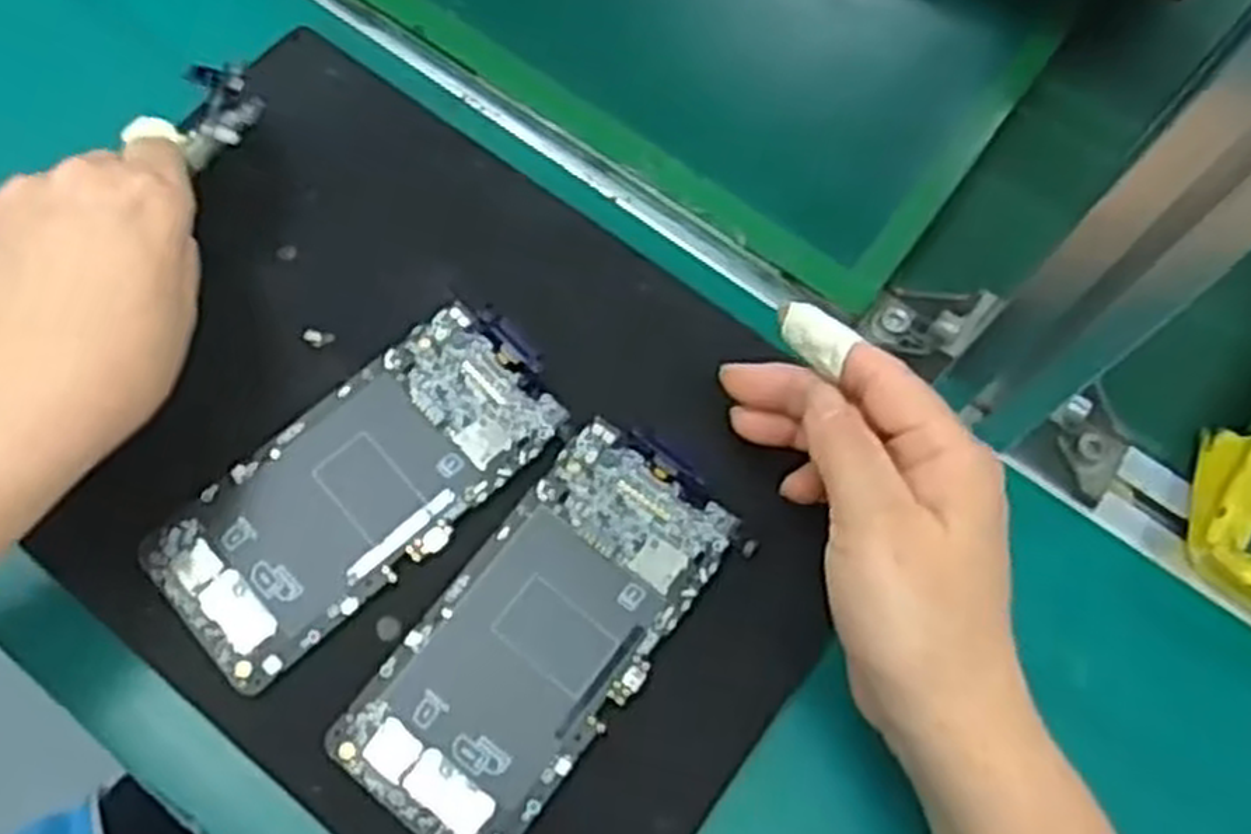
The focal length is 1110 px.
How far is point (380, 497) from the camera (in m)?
0.428
